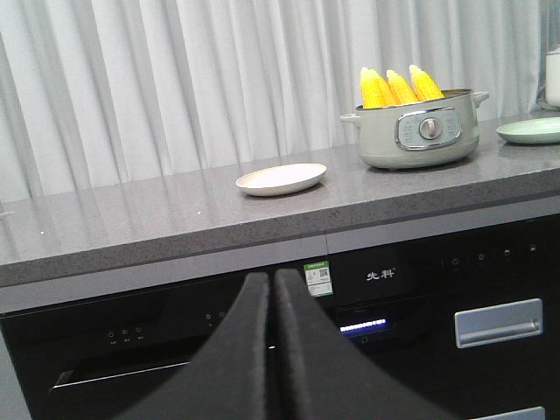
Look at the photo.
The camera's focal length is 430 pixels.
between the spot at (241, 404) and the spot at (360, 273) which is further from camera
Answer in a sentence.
When the spot at (241, 404) and the spot at (360, 273) are compared by camera distance, the farther is the spot at (360, 273).
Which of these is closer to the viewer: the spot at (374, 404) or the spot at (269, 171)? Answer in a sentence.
Measured from the camera, the closer of the spot at (374, 404) and the spot at (269, 171) is the spot at (374, 404).
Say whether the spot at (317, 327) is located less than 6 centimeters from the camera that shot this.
No.
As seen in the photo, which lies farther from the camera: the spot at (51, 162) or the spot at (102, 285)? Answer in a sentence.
Comparing the spot at (102, 285) and the spot at (51, 162), the more distant object is the spot at (51, 162).
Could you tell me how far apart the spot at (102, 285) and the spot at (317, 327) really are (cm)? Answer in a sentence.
The actual distance between the spot at (102, 285) and the spot at (317, 327) is close to 74.8 centimeters.
